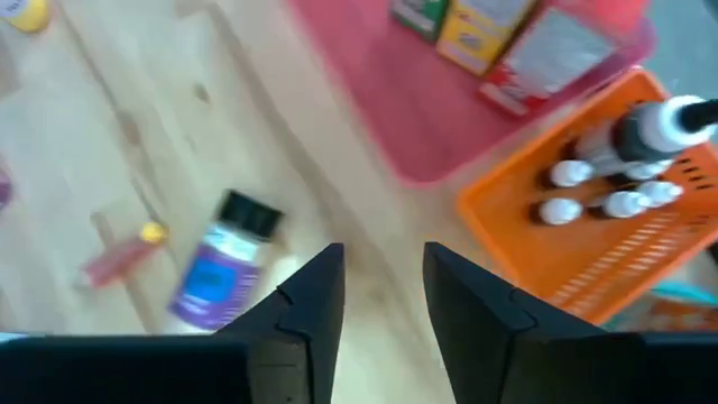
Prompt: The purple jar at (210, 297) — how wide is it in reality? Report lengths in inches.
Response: roughly 1.7 inches

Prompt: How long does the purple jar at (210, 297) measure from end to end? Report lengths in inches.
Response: roughly 3.5 inches

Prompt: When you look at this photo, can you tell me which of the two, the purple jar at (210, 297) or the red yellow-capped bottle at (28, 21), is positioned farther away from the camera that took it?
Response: the red yellow-capped bottle

